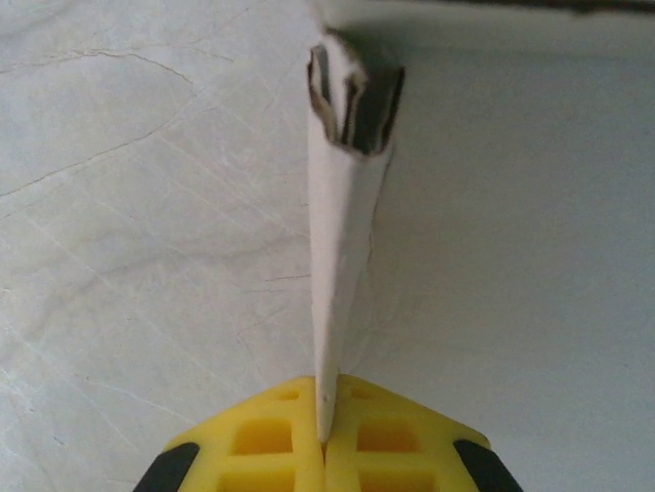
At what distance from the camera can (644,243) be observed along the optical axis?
12.2 centimetres

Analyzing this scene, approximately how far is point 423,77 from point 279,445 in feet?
0.39

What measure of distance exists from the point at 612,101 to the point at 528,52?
0.03 metres

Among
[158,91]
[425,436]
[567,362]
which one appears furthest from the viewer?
[158,91]

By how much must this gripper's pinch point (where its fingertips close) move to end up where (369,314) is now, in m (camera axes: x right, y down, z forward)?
(0.015, -0.013, 0.041)

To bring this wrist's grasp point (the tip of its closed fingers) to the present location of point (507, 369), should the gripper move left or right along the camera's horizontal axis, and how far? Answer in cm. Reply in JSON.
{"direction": "right", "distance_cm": 5.8}

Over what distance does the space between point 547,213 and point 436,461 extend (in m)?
0.10

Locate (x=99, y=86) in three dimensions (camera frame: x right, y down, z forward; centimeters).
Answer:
(-8.5, -6.1, 15.2)

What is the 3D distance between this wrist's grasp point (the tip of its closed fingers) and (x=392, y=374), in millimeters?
45

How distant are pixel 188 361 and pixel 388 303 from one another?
2.88 inches

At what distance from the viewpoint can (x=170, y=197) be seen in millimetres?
146

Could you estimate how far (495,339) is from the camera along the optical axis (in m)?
0.13

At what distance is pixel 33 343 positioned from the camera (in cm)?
15.2

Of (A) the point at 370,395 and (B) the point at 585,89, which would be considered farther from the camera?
(B) the point at 585,89

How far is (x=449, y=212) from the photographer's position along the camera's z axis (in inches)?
5.17

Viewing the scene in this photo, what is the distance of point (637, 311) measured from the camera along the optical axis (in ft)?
0.40

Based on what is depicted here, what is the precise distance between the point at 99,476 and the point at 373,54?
180 millimetres

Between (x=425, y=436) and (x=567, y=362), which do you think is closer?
(x=425, y=436)

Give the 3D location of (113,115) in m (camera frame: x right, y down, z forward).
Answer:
(-0.079, -0.050, 0.151)

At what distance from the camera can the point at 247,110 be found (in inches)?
5.64

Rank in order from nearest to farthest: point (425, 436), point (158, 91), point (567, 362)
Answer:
point (425, 436) < point (567, 362) < point (158, 91)

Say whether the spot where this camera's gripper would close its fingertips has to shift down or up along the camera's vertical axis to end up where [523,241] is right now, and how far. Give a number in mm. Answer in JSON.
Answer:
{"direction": "up", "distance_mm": 37}

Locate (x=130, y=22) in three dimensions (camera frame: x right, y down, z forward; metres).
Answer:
(-0.073, -0.086, 0.152)

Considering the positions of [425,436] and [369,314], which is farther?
[369,314]

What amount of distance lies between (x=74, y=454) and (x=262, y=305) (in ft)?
0.30

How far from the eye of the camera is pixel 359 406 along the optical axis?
0.246 feet

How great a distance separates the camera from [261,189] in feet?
0.46
